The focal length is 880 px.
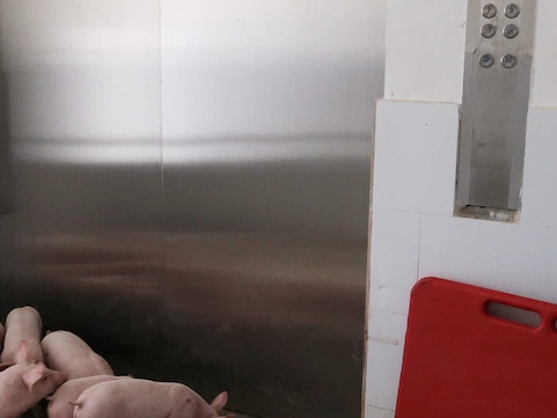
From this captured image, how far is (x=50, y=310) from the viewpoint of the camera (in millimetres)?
3522

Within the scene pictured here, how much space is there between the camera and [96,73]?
126 inches

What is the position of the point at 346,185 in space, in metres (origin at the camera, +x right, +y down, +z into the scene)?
(0.22, -0.07, 2.85)

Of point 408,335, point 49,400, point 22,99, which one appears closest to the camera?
point 408,335

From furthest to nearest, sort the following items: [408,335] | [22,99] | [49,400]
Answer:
[22,99] → [49,400] → [408,335]

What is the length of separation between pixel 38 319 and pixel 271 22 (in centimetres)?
140

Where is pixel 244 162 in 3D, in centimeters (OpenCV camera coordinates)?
(-11, -16, 300)

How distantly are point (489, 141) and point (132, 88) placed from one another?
1.39 meters

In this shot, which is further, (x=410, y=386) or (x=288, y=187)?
(x=288, y=187)

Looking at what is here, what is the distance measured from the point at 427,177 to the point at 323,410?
1.05 metres

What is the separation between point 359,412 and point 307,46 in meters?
1.22

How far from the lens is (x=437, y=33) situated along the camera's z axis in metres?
2.29

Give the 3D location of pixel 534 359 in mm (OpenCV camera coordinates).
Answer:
(612, 362, 2170)

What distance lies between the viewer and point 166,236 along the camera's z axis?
3.21 m

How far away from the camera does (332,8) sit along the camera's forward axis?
2.76 metres

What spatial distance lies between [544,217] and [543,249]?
0.08 m

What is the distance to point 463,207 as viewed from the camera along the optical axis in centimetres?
235

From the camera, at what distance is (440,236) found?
7.77ft

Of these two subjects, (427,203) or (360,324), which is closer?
(427,203)

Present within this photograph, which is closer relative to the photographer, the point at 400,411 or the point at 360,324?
the point at 400,411

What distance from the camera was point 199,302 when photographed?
126 inches

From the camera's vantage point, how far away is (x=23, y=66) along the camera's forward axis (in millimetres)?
3357

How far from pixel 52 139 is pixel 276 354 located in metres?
1.19
